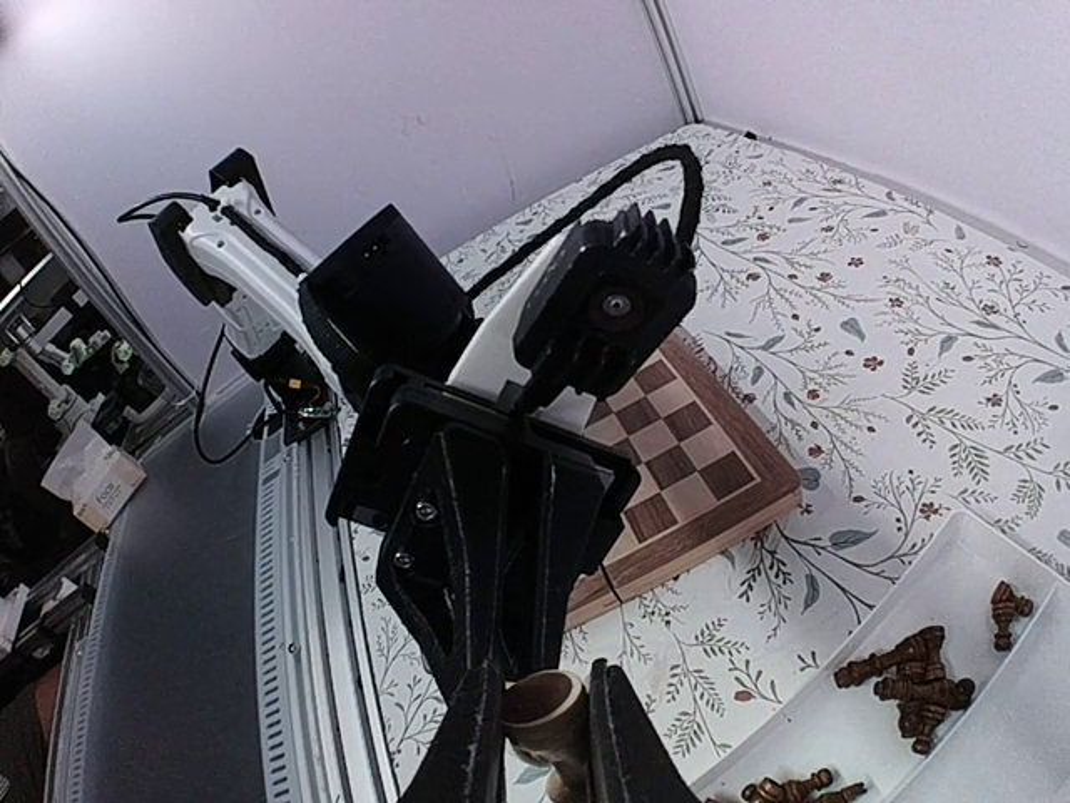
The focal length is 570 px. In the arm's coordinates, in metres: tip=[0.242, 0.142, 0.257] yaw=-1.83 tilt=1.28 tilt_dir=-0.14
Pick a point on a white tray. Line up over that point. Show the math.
White tray: at (833, 723)
Where the gripper would land: (715, 796)
Error right in the image ≈ 0.072 m
Error up in the image ≈ 0.025 m
Image right, in the arm's axes = (cos(yaw), sin(yaw)) = (cos(-1.83), sin(-1.83)) = (-0.256, -0.967)
Image up, in the arm's axes = (-sin(yaw), cos(yaw)) = (0.967, -0.256)
Move = error right × image right + error up × image up = 0.072 × (-0.256, -0.967) + 0.025 × (0.967, -0.256) = (0.006, -0.076) m
New position = tip + move = (0.242, 0.142) + (0.006, -0.076) = (0.248, 0.066) m
Distance to move = √(0.006² + (-0.076)²) = 0.076 m
Lined up before moving (within 0.02 m)? 0.076 ≥ 0.02, so no
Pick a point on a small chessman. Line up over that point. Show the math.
Small chessman: at (1008, 606)
Where the gripper would land: (715, 796)
Error right in the image ≈ 0.192 m
Error up in the image ≈ 0.053 m
Image right, in the arm's axes = (cos(yaw), sin(yaw)) = (cos(-1.83), sin(-1.83)) = (-0.256, -0.967)
Image up, in the arm's axes = (-sin(yaw), cos(yaw)) = (0.967, -0.256)
Move = error right × image right + error up × image up = 0.192 × (-0.256, -0.967) + 0.053 × (0.967, -0.256) = (0.002, -0.199) m
New position = tip + move = (0.242, 0.142) + (0.002, -0.199) = (0.244, -0.057) m
Distance to move = √(0.002² + (-0.199)²) = 0.199 m
Lined up before moving (within 0.02 m)? 0.199 ≥ 0.02, so no
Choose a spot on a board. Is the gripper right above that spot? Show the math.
Board: at (714, 477)
Where the gripper would land: (715, 796)
Error right in the image ≈ 0.037 m
Error up in the image ≈ 0.203 m
Image right, in the arm's axes = (cos(yaw), sin(yaw)) = (cos(-1.83), sin(-1.83)) = (-0.256, -0.967)
Image up, in the arm's axes = (-sin(yaw), cos(yaw)) = (0.967, -0.256)
Move = error right × image right + error up × image up = 0.037 × (-0.256, -0.967) + 0.203 × (0.967, -0.256) = (0.187, -0.088) m
New position = tip + move = (0.242, 0.142) + (0.187, -0.088) = (0.429, 0.054) m
Distance to move = √(0.187² + (-0.088)²) = 0.207 m
Lined up (within 0.02 m)? 0.207 ≥ 0.02, so no
